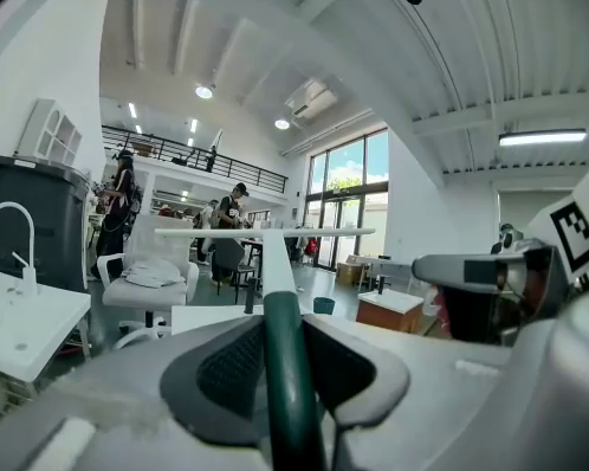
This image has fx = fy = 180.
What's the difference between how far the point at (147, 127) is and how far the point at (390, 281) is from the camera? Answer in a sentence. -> That's about 93 cm.
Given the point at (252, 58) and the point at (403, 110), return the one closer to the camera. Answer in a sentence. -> The point at (403, 110) is closer.
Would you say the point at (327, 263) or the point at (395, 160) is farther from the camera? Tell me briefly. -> Farther: the point at (327, 263)
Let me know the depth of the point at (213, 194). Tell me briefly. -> Close to 602 cm.
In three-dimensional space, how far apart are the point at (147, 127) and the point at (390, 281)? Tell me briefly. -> Close to 858 cm.
